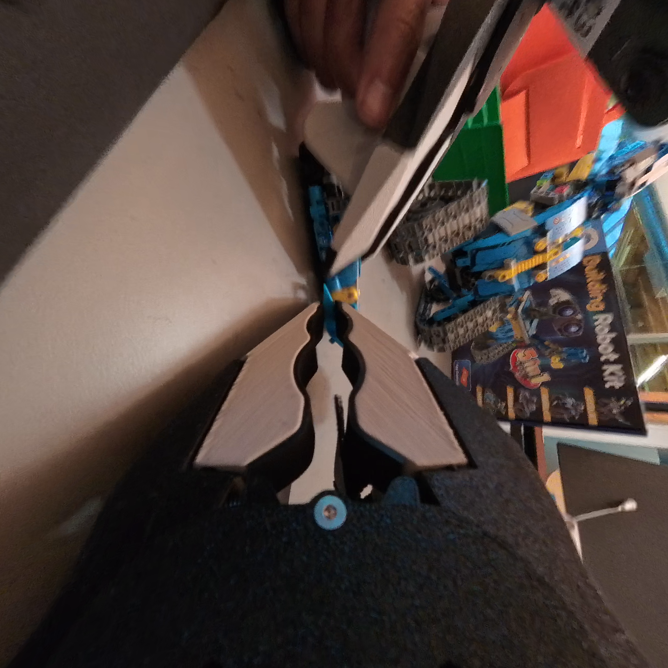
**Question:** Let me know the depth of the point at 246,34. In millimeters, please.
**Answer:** Looks like 129mm.

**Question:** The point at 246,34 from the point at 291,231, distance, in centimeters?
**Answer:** Roughly 8.8cm in a straight line.

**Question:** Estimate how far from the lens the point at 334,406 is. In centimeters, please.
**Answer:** It's roughly 17.0cm from the lens.

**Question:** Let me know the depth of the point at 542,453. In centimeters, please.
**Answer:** Close to 121.3cm.

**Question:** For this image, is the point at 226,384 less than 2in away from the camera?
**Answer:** no

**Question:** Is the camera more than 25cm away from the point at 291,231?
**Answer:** no

